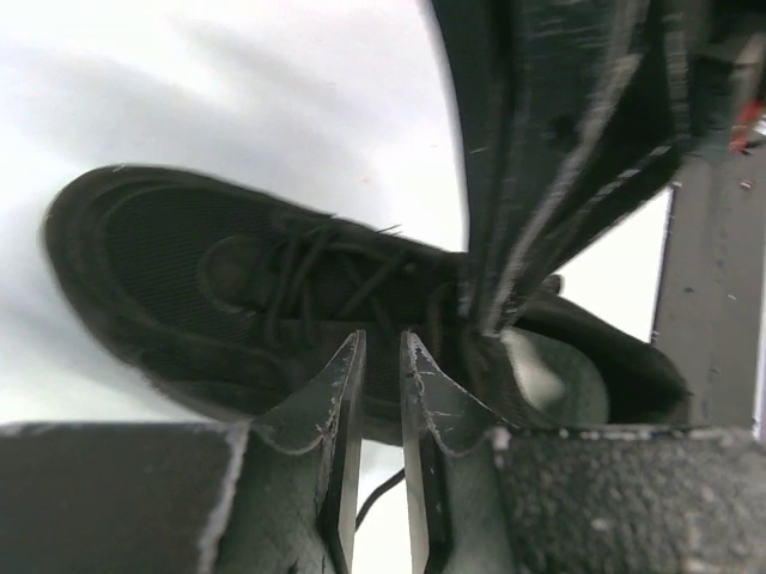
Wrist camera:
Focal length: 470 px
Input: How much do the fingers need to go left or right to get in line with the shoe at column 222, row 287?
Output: Laterally, the shoe at column 222, row 287 lies away from the gripper tips by 58 millimetres left.
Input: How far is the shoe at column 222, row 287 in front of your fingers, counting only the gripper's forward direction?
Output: The remaining forward travel before the fingers are even with the shoe at column 222, row 287 is 28 millimetres.
